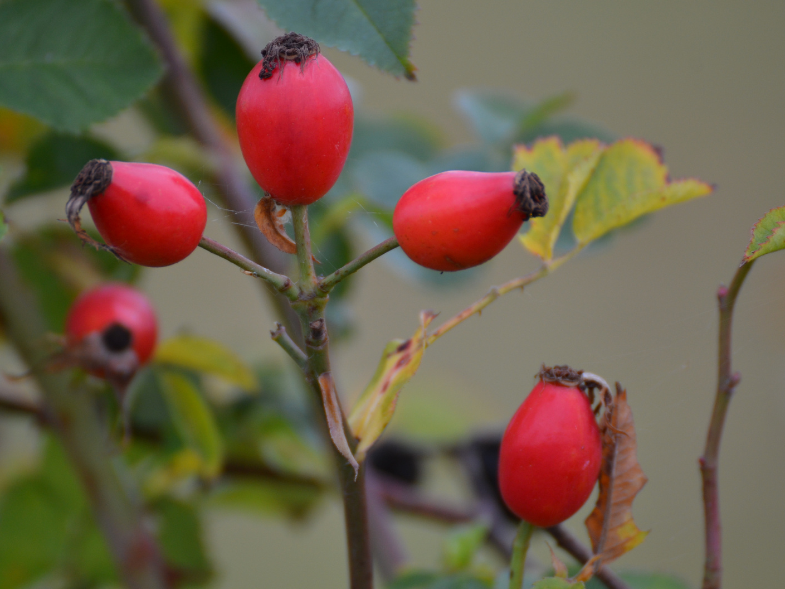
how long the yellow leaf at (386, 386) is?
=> ~1.9cm
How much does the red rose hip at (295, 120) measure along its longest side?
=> ~1.9cm
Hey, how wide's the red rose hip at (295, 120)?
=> ~1.3cm
